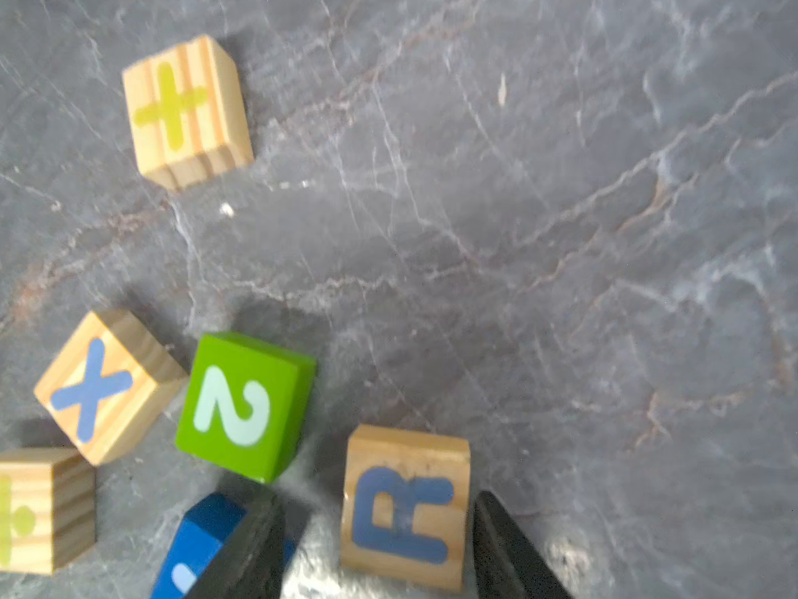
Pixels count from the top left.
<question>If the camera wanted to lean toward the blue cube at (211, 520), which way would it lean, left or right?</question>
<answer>left</answer>
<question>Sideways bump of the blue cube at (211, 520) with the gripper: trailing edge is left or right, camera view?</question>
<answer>right</answer>
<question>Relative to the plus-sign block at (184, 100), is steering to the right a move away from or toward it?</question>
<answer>away from</answer>
